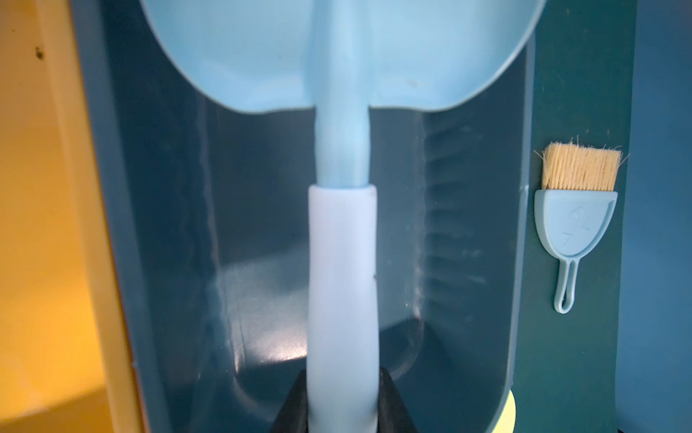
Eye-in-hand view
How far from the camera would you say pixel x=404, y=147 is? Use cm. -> Pixel x=404, y=147 sits about 15.8 cm away.
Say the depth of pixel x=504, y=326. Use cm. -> About 12.6 cm from the camera.
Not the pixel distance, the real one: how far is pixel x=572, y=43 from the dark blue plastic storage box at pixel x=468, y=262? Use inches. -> The distance is about 8.6 in.
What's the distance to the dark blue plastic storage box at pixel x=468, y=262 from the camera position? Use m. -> Roughly 0.143 m from the viewpoint.
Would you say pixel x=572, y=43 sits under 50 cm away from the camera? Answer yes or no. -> Yes.
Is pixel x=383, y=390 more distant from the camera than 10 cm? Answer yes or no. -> No.
